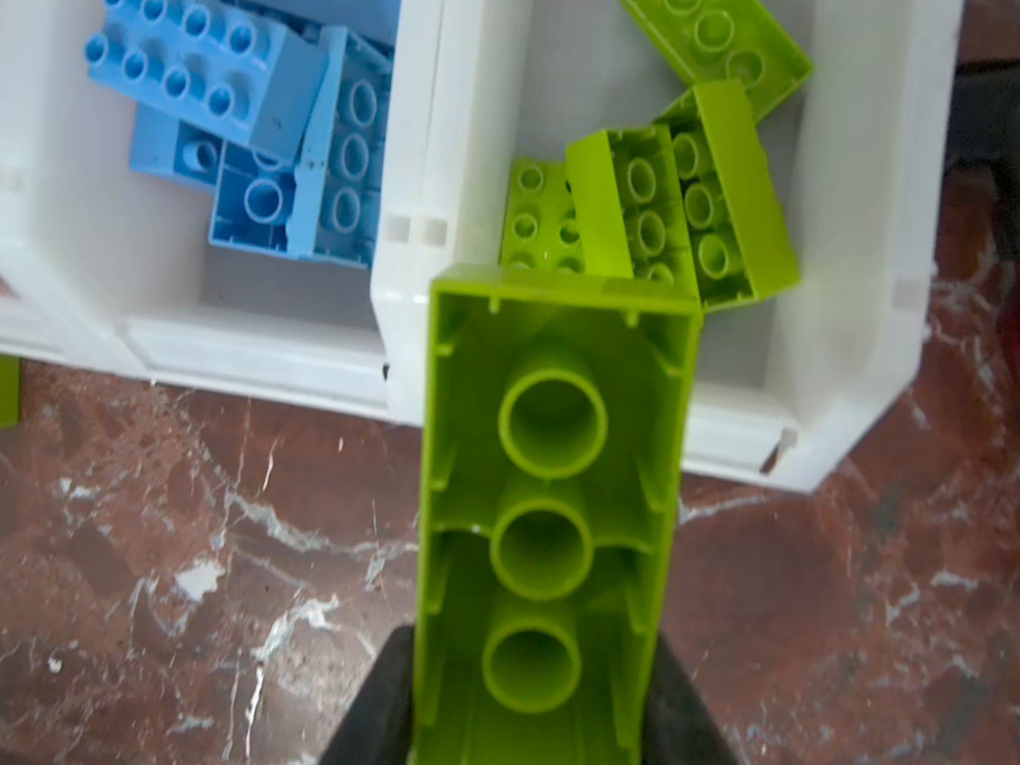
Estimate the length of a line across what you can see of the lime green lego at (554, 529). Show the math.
Actual size ≈ 3.1 cm
Edge pixels: (421, 517), (671, 541)
Size in the image = √((671 − 421)² + (541 − 517)²) = 251 px
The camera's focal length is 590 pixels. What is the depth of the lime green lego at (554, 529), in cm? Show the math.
Distance from the camera = focal length × actual size / size in the image = 590 × 3.1 / 251 = 7.3 cm
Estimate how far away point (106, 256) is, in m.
0.190
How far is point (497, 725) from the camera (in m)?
0.080
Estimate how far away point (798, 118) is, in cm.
21.0
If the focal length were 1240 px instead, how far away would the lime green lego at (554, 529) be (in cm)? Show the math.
Distance from the camera = focal length × actual size / size in the image = 1240 × 3.1 / 251 = 15.3 cm
